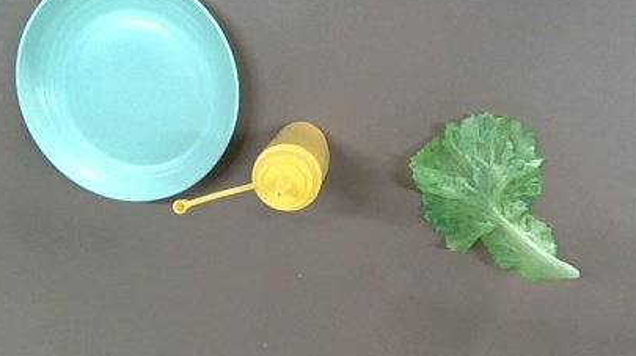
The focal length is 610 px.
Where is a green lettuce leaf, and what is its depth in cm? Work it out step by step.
Location: (479, 178)
Opposite edges: (461, 120), (508, 266)
Size in pixels = √((508 - 461)² + (266 - 120)²) = 153 px
True size ≈ 13.8 cm
Distance from the camera = focal length × true size / size in pixels = 610 × 13.8 / 153 = 55.0 cm
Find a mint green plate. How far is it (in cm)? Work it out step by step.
Location: (127, 71)
Opposite edges: (18, 84), (237, 84)
Size in pixels = 237 - 18 = 219 px
True size ≈ 19.6 cm
Distance from the camera = focal length × true size / size in pixels = 610 × 19.6 / 219 = 54.6 cm
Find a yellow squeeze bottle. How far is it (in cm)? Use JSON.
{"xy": [291, 165], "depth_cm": 40.9}
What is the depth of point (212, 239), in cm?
58.2
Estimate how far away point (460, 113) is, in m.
0.536
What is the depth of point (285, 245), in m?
0.578
